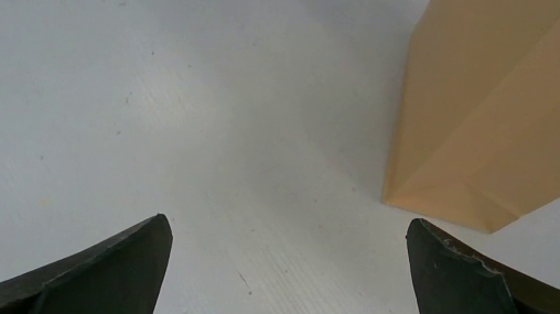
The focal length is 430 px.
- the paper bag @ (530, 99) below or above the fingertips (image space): above
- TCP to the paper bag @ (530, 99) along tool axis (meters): 0.10
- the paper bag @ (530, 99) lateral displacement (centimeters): right by 12
